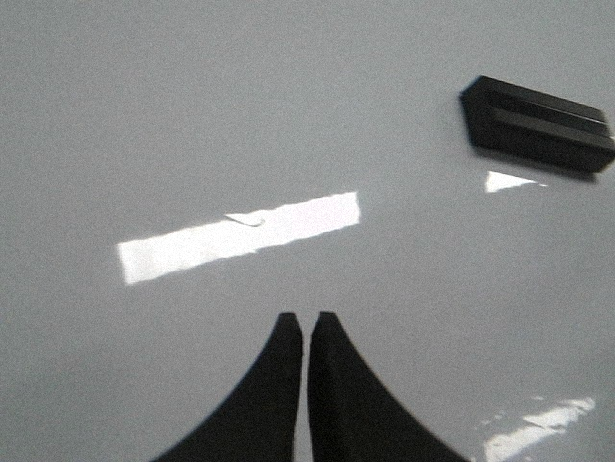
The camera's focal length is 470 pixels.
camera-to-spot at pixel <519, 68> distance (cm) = 40.1
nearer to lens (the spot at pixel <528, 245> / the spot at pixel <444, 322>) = spot at pixel <444, 322>
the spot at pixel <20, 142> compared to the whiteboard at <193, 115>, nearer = spot at pixel <20, 142>
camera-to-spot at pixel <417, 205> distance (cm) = 29.7
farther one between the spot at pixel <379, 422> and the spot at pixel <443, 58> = spot at pixel <443, 58>
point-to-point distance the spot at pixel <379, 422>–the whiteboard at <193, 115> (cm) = 23.1
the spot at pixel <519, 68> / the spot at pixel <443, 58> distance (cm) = 7.6
